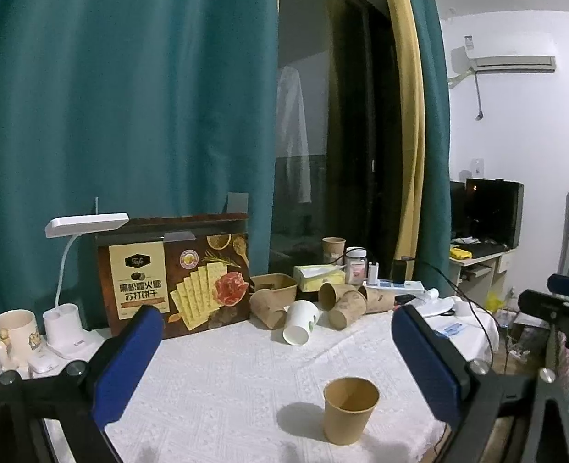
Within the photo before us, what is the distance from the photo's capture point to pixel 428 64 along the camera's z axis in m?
1.105

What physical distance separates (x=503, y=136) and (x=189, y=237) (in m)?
2.343

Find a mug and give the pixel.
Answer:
(15, 333)

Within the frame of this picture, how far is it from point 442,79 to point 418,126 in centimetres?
66.7

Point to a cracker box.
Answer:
(176, 276)

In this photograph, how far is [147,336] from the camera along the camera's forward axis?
9.4 cm

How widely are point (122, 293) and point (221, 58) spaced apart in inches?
23.67

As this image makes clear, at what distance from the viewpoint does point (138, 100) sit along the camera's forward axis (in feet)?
1.724

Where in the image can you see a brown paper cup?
(349, 410)

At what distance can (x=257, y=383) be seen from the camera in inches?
17.01

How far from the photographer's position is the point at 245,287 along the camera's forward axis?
0.655 m

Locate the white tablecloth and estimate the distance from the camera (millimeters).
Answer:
[234, 394], 396 millimeters

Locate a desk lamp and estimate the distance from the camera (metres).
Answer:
(63, 326), 0.416 metres

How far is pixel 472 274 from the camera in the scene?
1.272m

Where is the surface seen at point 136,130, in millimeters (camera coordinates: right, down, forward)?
(-332, -227, 543)

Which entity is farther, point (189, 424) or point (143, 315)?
point (189, 424)

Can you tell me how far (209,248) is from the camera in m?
0.584

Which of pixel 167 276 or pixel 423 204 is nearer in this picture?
pixel 167 276

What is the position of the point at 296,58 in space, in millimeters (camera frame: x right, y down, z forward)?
(62, -784, 1114)

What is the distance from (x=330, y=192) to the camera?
1534 millimetres

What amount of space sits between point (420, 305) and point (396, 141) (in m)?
0.866

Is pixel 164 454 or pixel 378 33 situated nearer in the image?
pixel 164 454
